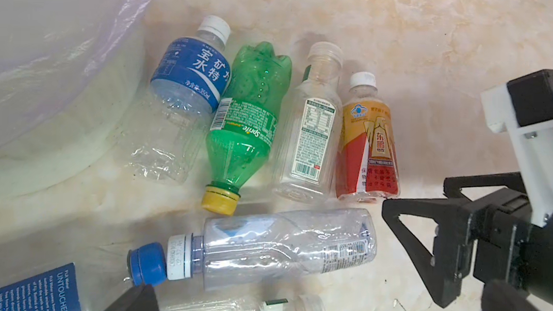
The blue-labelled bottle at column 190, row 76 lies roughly 25.4 centimetres from the fingertips.
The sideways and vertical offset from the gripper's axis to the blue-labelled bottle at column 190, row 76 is 10.9 centimetres to the left and 2.7 centimetres down.
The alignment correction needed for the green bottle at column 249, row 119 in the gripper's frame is 5.7 centimetres to the left and 6.2 centimetres down.
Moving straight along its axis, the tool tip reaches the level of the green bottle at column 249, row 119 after 21.5 centimetres.
